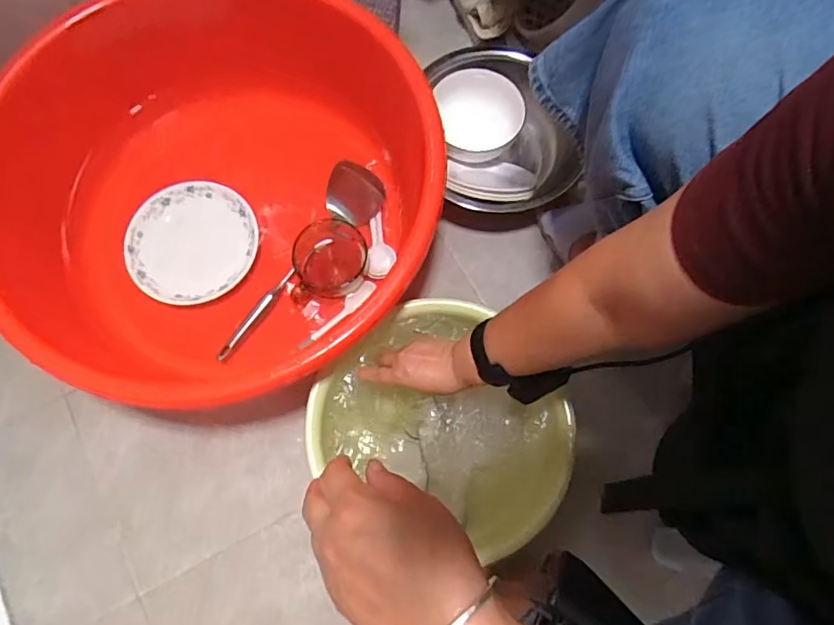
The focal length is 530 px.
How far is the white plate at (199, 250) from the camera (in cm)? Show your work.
Endpoints: (122, 243), (259, 243)
Actual size ≈ 21.0 cm
Size in the image = 259 - 122 = 137 px
Depth = focal length · actual size / size in the image = 530 · 21.0 / 137 = 81.2 cm
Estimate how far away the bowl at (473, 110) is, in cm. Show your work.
Endpoints: (437, 108), (525, 108)
Actual size ≈ 15.1 cm
Size in the image = 525 - 437 = 88 px
Depth = focal length · actual size / size in the image = 530 · 15.1 / 88 = 90.9 cm
